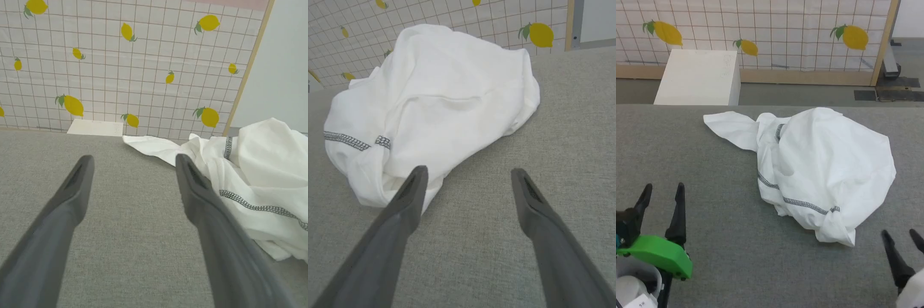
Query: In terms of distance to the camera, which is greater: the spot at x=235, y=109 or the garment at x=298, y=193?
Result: the spot at x=235, y=109
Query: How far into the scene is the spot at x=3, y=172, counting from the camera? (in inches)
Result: roughly 11 in
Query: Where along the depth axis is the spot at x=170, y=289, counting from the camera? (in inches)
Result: roughly 8 in
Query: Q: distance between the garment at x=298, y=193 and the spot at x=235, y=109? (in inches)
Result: roughly 31 in
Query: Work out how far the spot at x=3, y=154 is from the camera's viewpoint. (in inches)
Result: roughly 13 in
